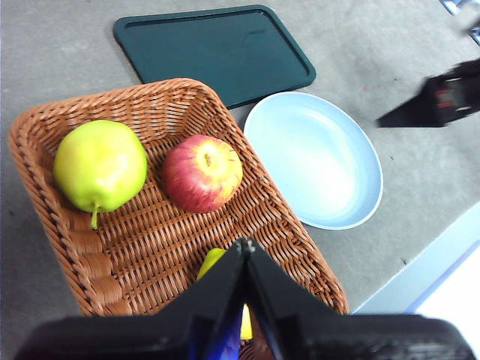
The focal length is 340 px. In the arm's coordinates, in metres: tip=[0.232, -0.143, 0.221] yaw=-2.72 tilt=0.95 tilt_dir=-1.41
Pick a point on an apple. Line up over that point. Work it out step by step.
Apple: at (202, 172)
Spot straight below the gripper: (166, 329)
Gap right in the picture ≈ 0.006 m
Gap up in the picture ≈ 0.117 m
Picture right, in the arm's axes = (cos(yaw), sin(yaw)) = (cos(-2.72), sin(-2.72)) = (-0.912, -0.409)
Picture up, in the arm's axes = (-sin(yaw), cos(yaw)) = (0.409, -0.912)
Move = gap right * picture right + gap up * picture up = 0.006 * (-0.912, -0.409) + 0.117 * (0.409, -0.912) = (0.042, -0.109) m
Goal = tip + move = (0.232, -0.143) + (0.042, -0.109) = (0.274, -0.252) m
Distance to move = sqrt(0.042^2 + (-0.109)^2) = 0.117 m
Already lined up (within 0.02 m)? 0.117 >= 0.02, so no
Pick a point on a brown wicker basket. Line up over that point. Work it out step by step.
Brown wicker basket: at (129, 266)
Spot straight below the gripper: (166, 329)
Gap right in the picture ≈ -0.041 m
Gap up in the picture ≈ 0.048 m
Picture right, in the arm's axes = (cos(yaw), sin(yaw)) = (cos(-2.72), sin(-2.72)) = (-0.912, -0.409)
Picture up, in the arm's axes = (-sin(yaw), cos(yaw)) = (0.409, -0.912)
Move = gap right * picture right + gap up * picture up = -0.041 * (-0.912, -0.409) + 0.048 * (0.409, -0.912) = (0.057, -0.027) m
Goal = tip + move = (0.232, -0.143) + (0.057, -0.027) = (0.289, -0.170) m
Distance to move = sqrt(0.057^2 + (-0.027)^2) = 0.063 m
Already lined up (within 0.02 m)? 0.063 >= 0.02, so no
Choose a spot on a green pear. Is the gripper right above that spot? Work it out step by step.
Green pear: at (100, 168)
Spot straight below the gripper: (166, 329)
Gap right in the picture ≈ -0.075 m
Gap up in the picture ≈ 0.102 m
Picture right, in the arm's axes = (cos(yaw), sin(yaw)) = (cos(-2.72), sin(-2.72)) = (-0.912, -0.409)
Picture up, in the arm's axes = (-sin(yaw), cos(yaw)) = (0.409, -0.912)
Move = gap right * picture right + gap up * picture up = -0.075 * (-0.912, -0.409) + 0.102 * (0.409, -0.912) = (0.110, -0.062) m
Goal = tip + move = (0.232, -0.143) + (0.110, -0.062) = (0.342, -0.205) m
Distance to move = sqrt(0.110^2 + (-0.062)^2) = 0.126 m
Lined up (within 0.02 m)? 0.126 >= 0.02, so no
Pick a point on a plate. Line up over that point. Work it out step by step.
Plate: at (320, 159)
Spot straight below the gripper: (166, 329)
Gap right in the picture ≈ 0.183 m
Gap up in the picture ≈ 0.222 m
Picture right, in the arm's axes = (cos(yaw), sin(yaw)) = (cos(-2.72), sin(-2.72)) = (-0.912, -0.409)
Picture up, in the arm's axes = (-sin(yaw), cos(yaw)) = (0.409, -0.912)
Move = gap right * picture right + gap up * picture up = 0.183 * (-0.912, -0.409) + 0.222 * (0.409, -0.912) = (-0.076, -0.277) m
Goal = tip + move = (0.232, -0.143) + (-0.076, -0.277) = (0.156, -0.420) m
Distance to move = sqrt((-0.076)^2 + (-0.277)^2) = 0.287 m
Already lined up (within 0.02 m)? 0.287 >= 0.02, so no
